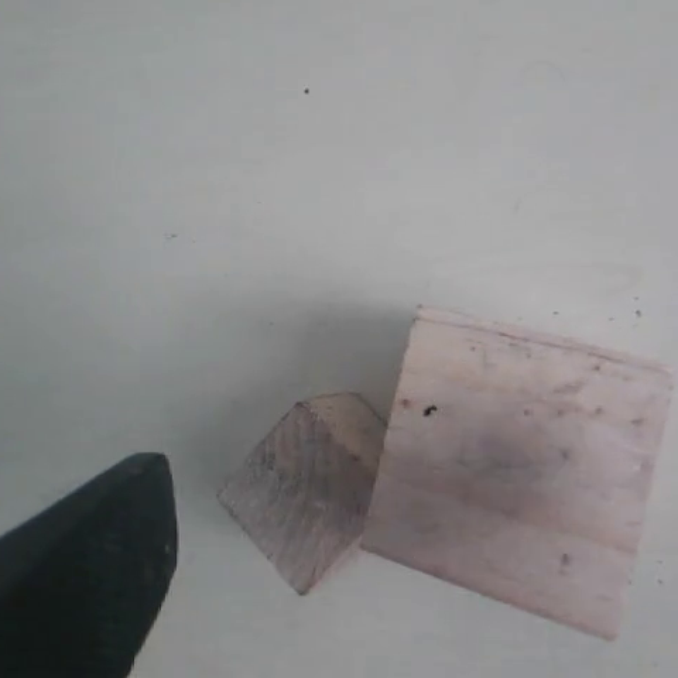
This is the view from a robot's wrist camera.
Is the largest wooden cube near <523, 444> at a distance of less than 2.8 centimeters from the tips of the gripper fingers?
no
